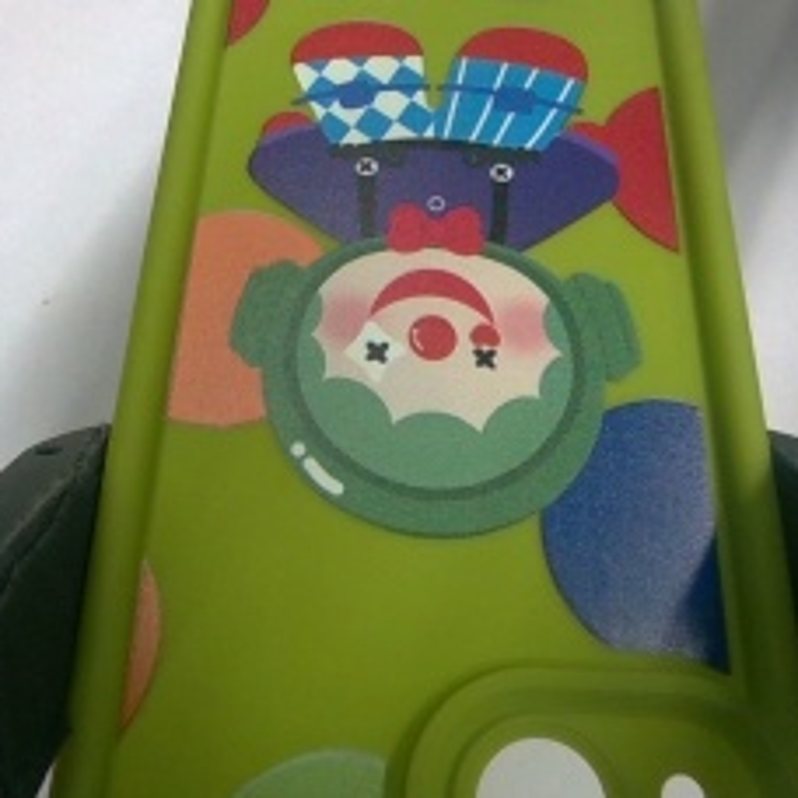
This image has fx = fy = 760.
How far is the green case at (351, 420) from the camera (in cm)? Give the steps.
Real size ≈ 6.7 cm
Edge pixels: (117, 420), (761, 420)
Size in pixels = 761 - 117 = 644 px
Depth = focal length · real size / size in pixels = 760 · 6.7 / 644 = 7.9 cm
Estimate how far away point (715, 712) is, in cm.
7.0
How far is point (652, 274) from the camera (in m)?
0.086
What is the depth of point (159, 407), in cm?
8.1
